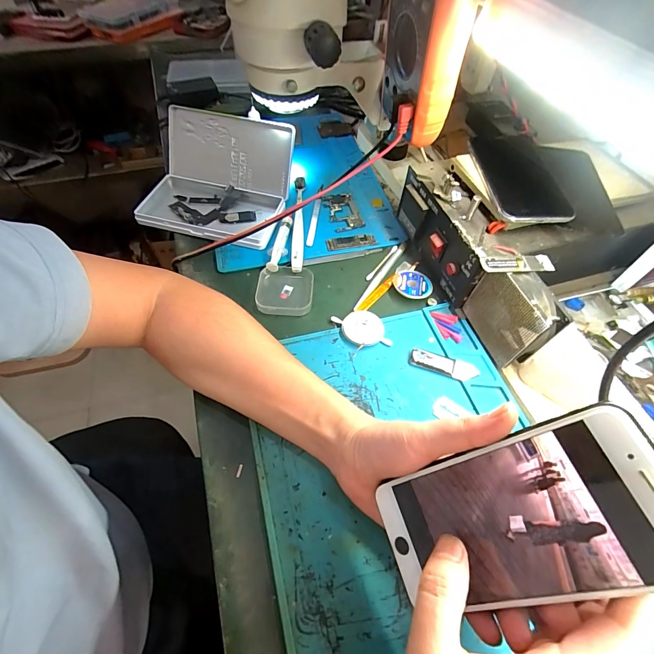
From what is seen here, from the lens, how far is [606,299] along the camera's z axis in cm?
40.4

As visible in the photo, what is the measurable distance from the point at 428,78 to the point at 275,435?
1.085 feet

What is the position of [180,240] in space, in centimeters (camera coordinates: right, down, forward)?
(-19.0, -11.3, 44.5)

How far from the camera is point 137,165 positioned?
0.910m

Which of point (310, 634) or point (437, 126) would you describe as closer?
point (310, 634)

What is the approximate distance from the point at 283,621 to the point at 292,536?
0.051 metres

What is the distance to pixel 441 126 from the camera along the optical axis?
32.2 cm

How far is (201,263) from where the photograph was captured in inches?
16.52

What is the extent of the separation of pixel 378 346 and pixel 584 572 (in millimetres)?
231

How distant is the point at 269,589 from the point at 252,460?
0.300 ft

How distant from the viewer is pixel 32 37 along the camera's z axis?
2.267 ft

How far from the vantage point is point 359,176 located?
20.09 inches

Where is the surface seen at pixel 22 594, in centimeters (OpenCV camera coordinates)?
(-22.7, 19.9, 25.6)

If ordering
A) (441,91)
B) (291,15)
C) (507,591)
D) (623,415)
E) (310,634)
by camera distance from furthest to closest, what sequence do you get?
(291,15)
(441,91)
(310,634)
(507,591)
(623,415)

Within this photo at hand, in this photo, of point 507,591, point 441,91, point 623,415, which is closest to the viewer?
point 623,415

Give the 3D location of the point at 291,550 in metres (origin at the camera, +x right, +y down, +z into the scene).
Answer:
(-0.027, 0.169, 0.260)

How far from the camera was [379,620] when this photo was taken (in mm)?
239

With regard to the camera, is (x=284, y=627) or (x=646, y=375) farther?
(x=646, y=375)

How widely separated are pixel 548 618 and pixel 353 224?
415 millimetres

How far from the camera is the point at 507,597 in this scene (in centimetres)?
18.2

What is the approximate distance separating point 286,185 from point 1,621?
1.570 feet

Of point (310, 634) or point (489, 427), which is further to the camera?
point (310, 634)

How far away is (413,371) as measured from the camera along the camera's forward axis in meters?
0.347
